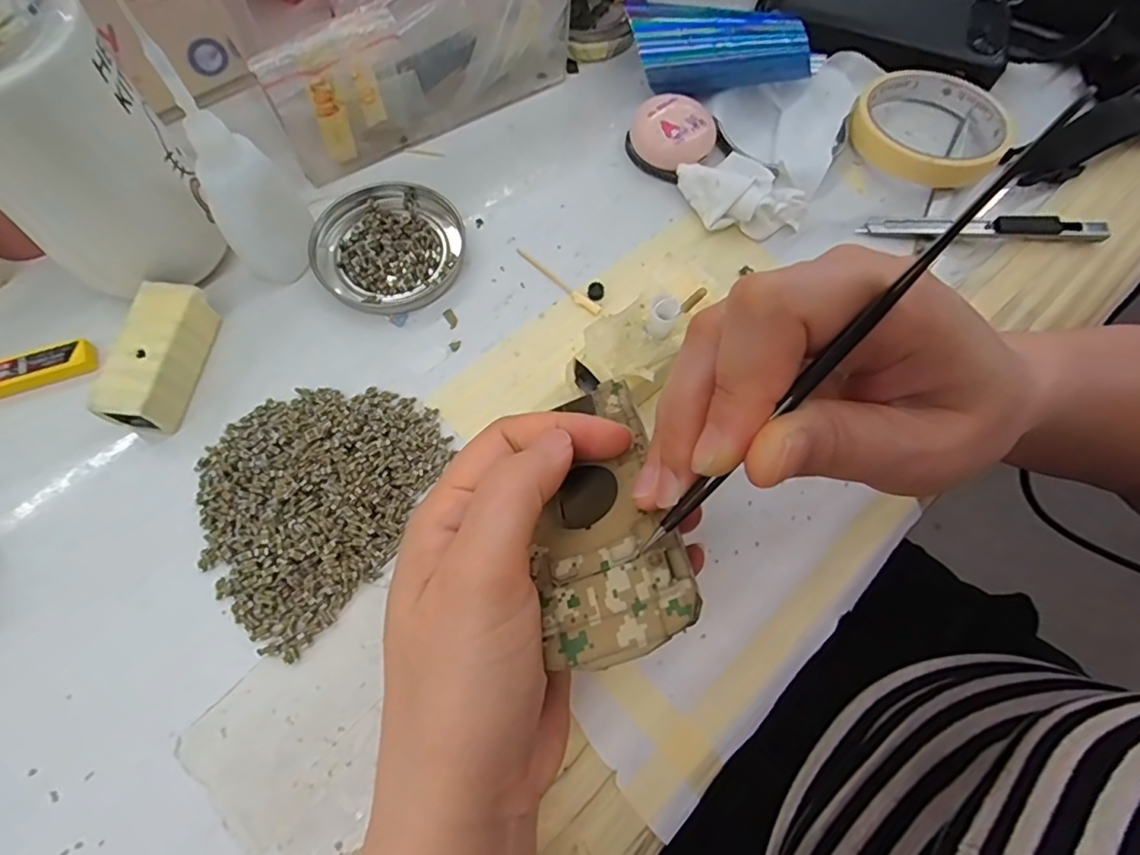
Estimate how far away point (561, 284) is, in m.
0.298
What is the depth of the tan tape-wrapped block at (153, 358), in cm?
26.0
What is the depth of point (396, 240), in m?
0.296
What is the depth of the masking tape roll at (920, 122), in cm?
33.8
